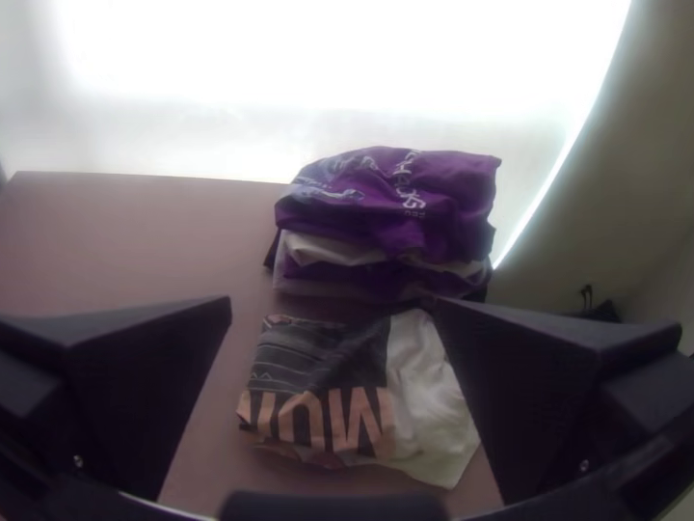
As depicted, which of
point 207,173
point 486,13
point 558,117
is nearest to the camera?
point 486,13

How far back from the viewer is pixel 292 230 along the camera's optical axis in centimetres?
41.3

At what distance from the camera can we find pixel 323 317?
0.47m

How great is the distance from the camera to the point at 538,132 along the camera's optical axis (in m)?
0.64

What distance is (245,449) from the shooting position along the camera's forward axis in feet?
1.15

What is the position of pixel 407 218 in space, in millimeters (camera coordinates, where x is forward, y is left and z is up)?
(382, -71, 48)

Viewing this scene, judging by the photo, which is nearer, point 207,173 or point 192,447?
point 192,447

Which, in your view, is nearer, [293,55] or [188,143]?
[293,55]

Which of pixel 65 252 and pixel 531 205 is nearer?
pixel 65 252

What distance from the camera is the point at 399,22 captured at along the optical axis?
1.575 feet

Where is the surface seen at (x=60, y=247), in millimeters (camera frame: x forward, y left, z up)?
(470, 561, 5)

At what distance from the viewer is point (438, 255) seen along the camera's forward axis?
1.318 ft

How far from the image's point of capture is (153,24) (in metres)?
0.45

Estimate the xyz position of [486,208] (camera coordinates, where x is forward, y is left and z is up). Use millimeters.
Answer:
(388, -176, 61)

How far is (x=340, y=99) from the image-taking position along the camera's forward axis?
2.011ft

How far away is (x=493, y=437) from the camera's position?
0.07m

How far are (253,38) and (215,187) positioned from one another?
0.30 meters

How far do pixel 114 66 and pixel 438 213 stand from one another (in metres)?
0.74

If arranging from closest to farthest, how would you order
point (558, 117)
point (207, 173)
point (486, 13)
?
point (486, 13) → point (558, 117) → point (207, 173)

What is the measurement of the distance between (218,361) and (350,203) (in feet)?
0.90

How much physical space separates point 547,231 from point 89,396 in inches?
41.80

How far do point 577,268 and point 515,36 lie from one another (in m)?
0.91

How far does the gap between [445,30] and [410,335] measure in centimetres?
52.9
